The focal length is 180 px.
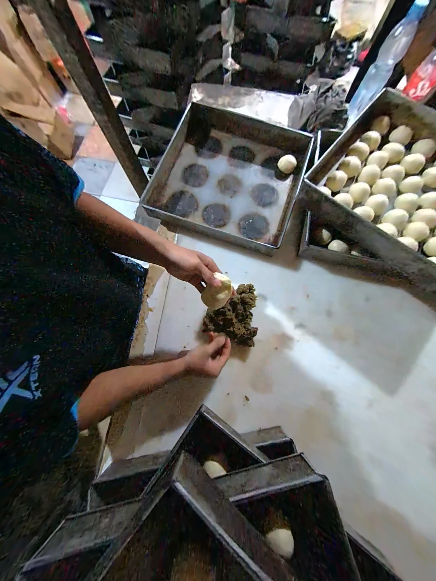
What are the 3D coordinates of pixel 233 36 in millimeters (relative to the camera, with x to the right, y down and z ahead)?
(92, -1557, 1124)

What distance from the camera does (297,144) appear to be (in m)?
0.587

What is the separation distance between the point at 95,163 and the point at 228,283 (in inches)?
95.95

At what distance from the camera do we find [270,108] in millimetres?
675

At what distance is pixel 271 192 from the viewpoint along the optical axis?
596mm

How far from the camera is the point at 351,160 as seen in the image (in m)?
0.510

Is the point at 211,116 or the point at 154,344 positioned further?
the point at 211,116

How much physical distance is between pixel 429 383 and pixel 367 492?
328 mm

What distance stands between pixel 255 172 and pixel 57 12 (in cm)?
108.5

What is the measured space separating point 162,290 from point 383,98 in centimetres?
83.7

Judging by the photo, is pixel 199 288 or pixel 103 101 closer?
pixel 199 288

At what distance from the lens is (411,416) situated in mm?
478

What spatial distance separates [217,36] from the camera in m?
1.162

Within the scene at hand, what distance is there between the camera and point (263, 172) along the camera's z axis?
61.1cm

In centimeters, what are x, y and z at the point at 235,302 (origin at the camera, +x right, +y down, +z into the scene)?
(4.5, 3.0, 47.2)

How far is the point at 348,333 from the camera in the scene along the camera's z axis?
0.471m

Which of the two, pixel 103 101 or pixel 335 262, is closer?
pixel 335 262

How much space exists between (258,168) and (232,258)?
337 millimetres

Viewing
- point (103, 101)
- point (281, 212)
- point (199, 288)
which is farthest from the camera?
point (103, 101)

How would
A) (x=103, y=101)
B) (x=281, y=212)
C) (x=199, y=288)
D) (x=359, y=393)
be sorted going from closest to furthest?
1. (x=199, y=288)
2. (x=359, y=393)
3. (x=281, y=212)
4. (x=103, y=101)

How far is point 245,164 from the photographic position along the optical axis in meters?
0.618

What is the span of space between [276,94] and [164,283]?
815 millimetres

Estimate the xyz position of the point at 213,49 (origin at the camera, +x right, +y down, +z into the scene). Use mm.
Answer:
(-30, -1618, 1233)
